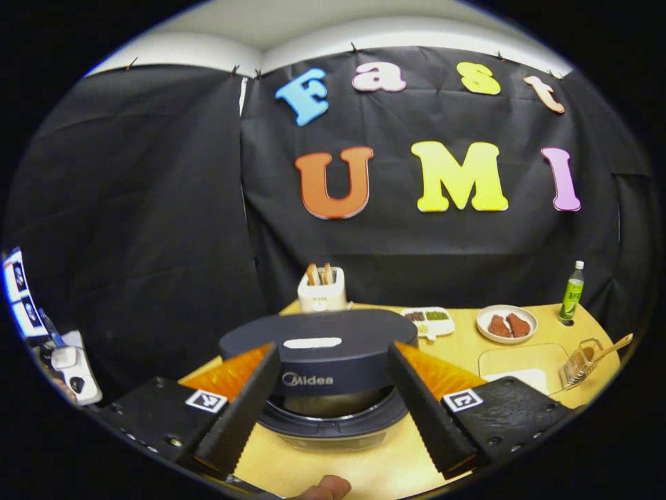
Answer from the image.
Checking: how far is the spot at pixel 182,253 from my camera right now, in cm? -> Around 72.4 cm
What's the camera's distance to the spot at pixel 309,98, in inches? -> Around 30.3 in
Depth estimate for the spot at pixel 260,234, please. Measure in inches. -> Around 38.5 in
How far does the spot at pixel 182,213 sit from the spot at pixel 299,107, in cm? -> Around 71.5 cm
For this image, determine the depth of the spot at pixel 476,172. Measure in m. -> Around 0.635 m
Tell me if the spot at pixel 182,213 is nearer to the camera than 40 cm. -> No
